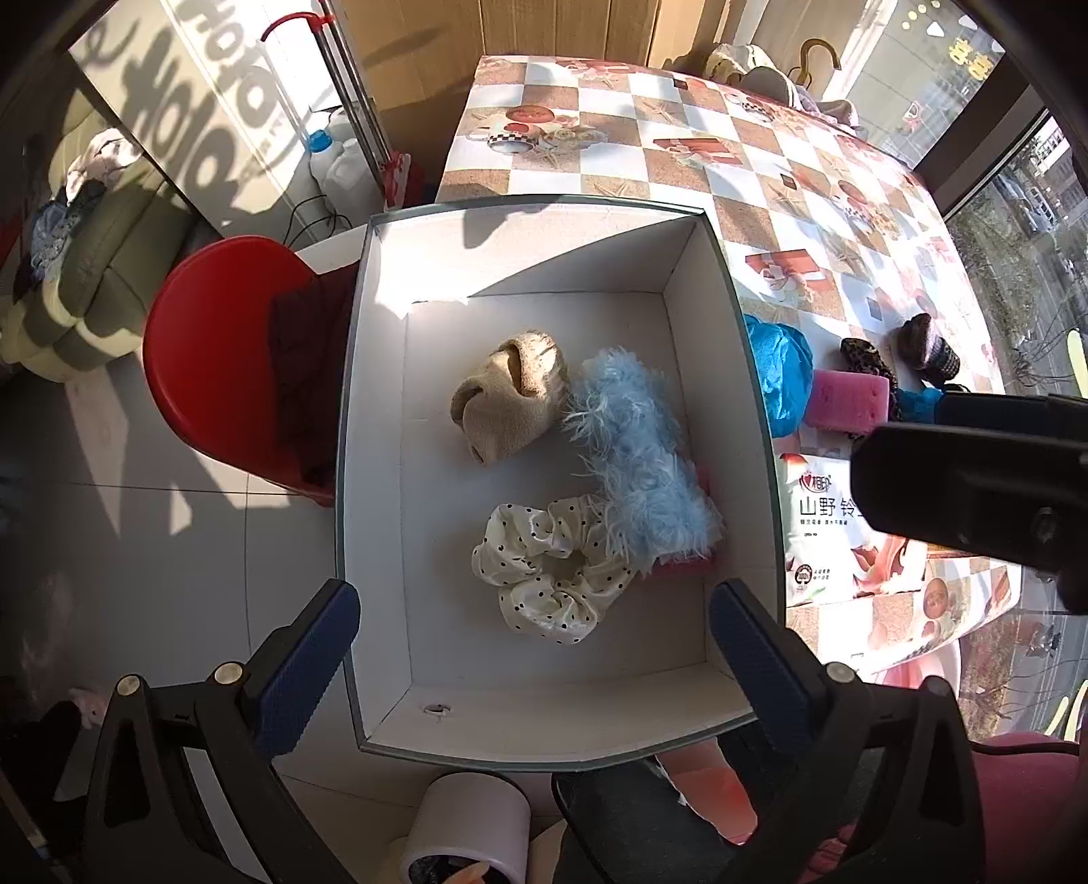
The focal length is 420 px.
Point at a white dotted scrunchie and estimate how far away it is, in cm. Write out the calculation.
Pixel: (551, 572)
Edge pixels: (517, 504), (596, 625)
Span in the image = sqrt((596 - 517)^2 + (625 - 504)^2) = 145 px
Real span: about 8.1 cm
Depth = focal length * real span / span in the image = 420 * 8.1 / 145 = 23.5 cm
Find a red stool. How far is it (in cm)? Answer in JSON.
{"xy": [205, 368], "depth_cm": 37.7}
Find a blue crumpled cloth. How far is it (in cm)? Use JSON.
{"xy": [779, 375], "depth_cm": 23.2}
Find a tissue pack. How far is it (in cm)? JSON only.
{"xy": [817, 531], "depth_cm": 20.2}
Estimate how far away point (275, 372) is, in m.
0.495
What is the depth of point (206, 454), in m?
0.391
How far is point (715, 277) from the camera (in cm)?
20.6
